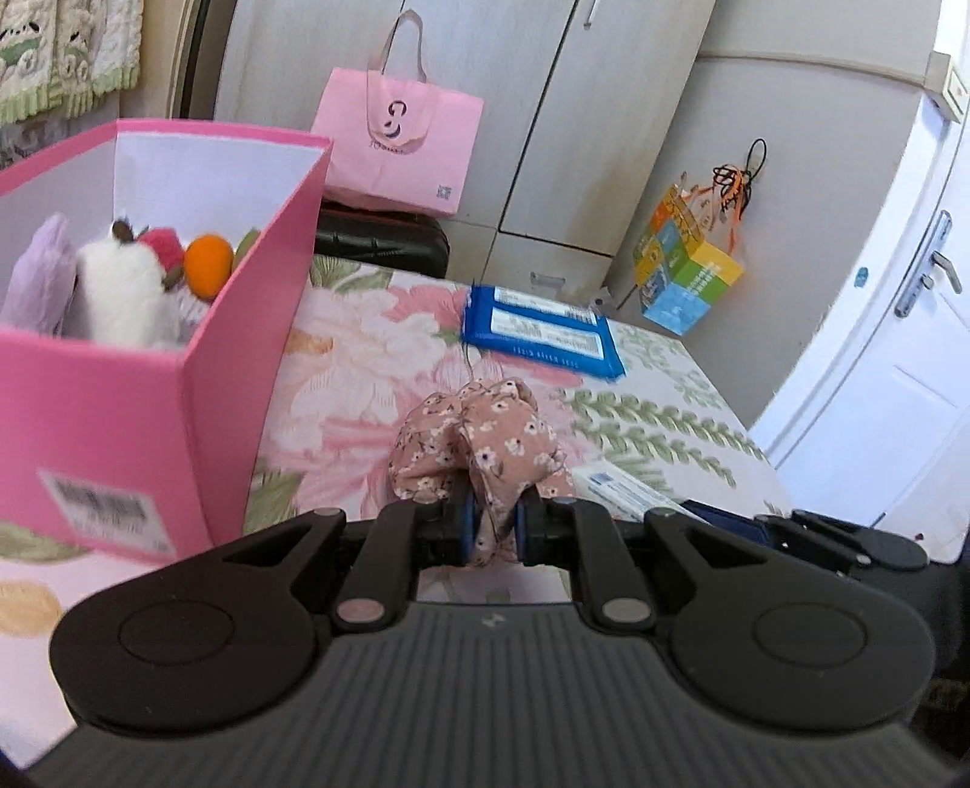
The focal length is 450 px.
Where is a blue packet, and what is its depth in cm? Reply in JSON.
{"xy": [510, 321], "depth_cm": 34.4}
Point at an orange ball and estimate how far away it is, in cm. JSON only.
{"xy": [207, 267], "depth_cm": 25.4}
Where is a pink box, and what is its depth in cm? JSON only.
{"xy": [106, 430], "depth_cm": 8.4}
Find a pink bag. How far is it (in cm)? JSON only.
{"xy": [402, 137], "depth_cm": 75.3}
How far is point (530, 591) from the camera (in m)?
0.18
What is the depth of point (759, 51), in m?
0.67
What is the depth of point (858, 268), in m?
0.50
